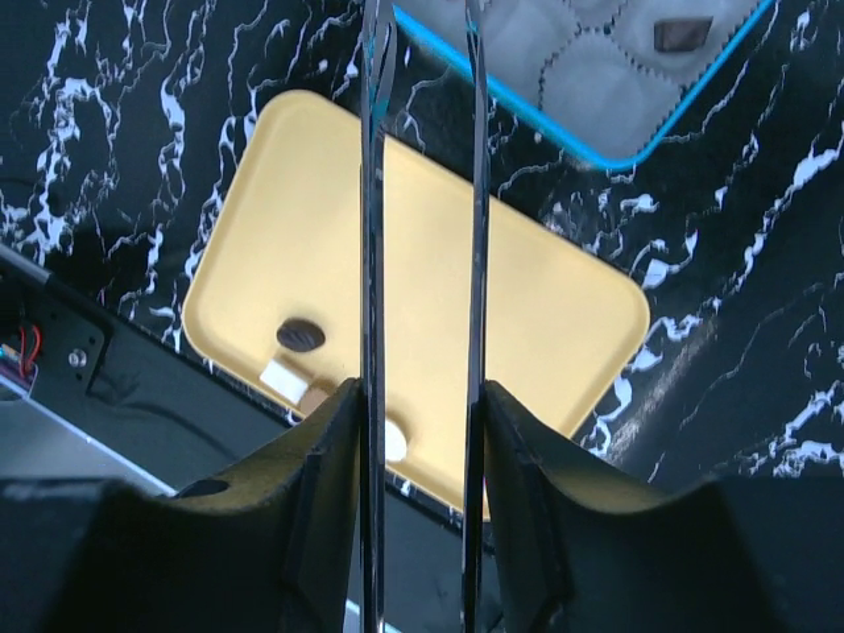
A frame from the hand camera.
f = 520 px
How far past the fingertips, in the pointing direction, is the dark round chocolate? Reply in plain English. In the gripper's forward direction, the gap from the tips to the dark round chocolate measures 6.4 inches.
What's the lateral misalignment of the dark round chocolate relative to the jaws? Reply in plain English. The left/right gap between the gripper fingers and the dark round chocolate measures 3.7 inches left.
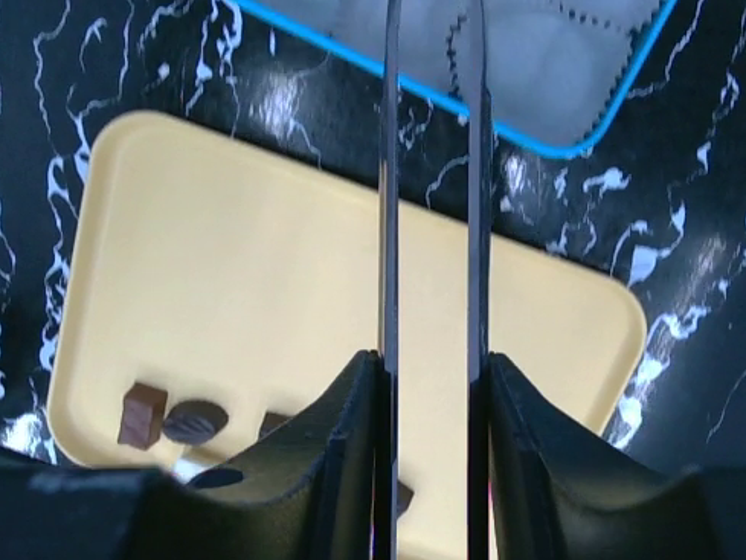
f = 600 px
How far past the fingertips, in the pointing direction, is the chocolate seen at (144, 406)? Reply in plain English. In the gripper's forward direction, the gap from the tips to the chocolate seen at (144, 406) measures 3.4 inches.
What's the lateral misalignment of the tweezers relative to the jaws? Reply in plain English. The left/right gap between the gripper fingers and the tweezers measures 0.4 inches left.
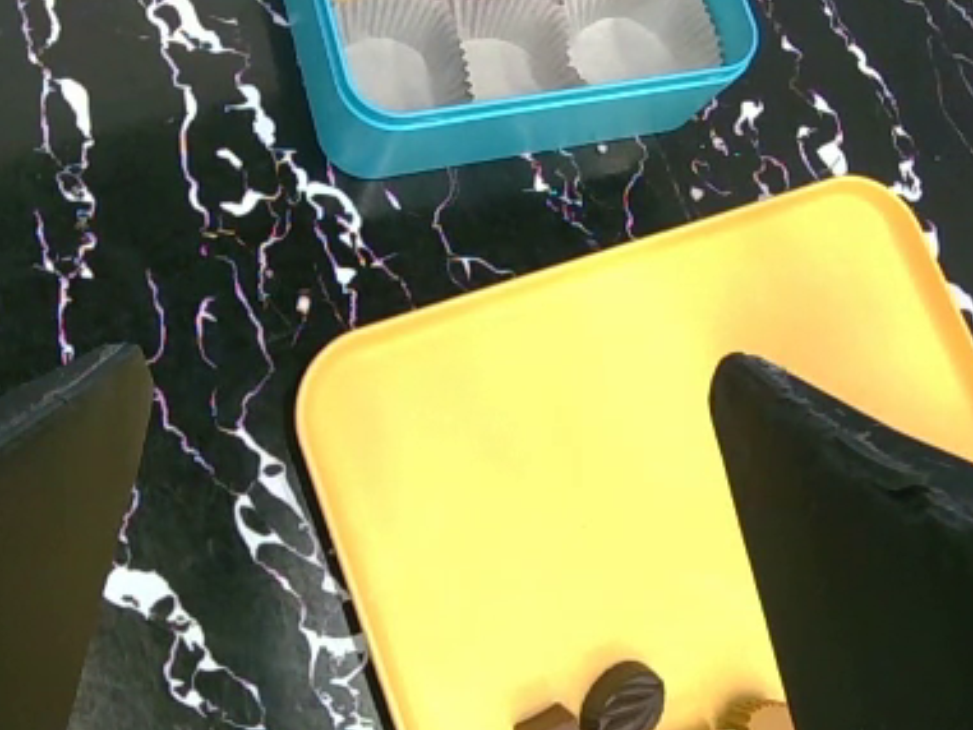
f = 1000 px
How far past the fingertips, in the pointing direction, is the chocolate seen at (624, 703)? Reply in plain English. In the gripper's forward direction, the gap from the tips to the chocolate seen at (624, 703) measures 1.2 inches.
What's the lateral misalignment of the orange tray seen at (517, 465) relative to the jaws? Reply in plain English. The left/right gap between the gripper fingers and the orange tray measures 1.2 inches right.
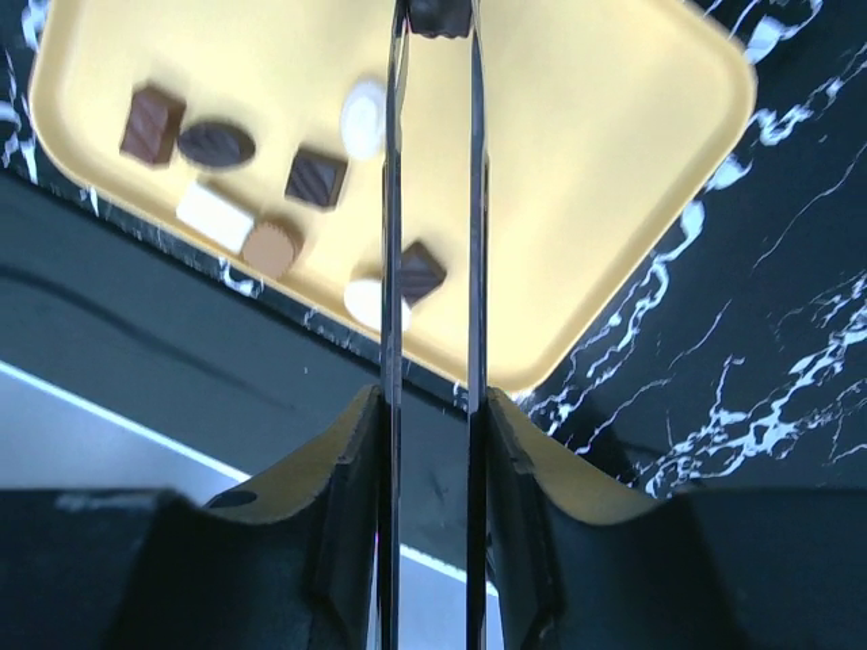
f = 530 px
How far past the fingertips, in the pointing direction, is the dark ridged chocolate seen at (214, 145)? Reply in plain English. In the gripper's forward direction, the gap from the tips to the dark ridged chocolate seen at (214, 145) measures 6.2 inches.
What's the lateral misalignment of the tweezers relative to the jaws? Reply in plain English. The left/right gap between the gripper fingers and the tweezers measures 0.4 inches left.
